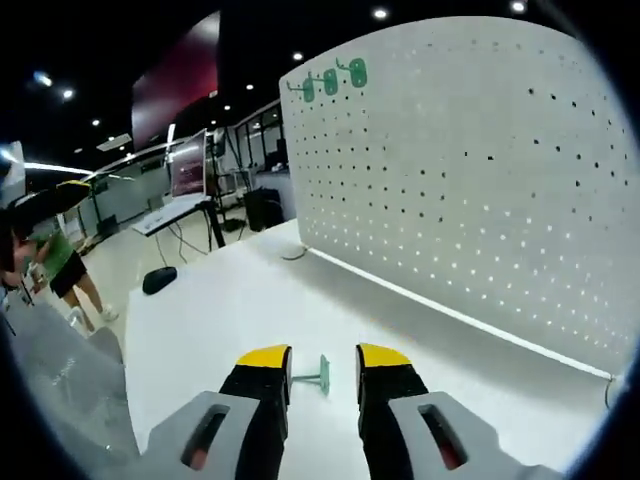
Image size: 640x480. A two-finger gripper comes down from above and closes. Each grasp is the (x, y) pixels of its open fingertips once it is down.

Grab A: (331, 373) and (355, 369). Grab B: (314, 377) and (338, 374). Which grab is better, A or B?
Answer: B

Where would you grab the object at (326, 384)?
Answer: [[312, 377], [340, 375]]

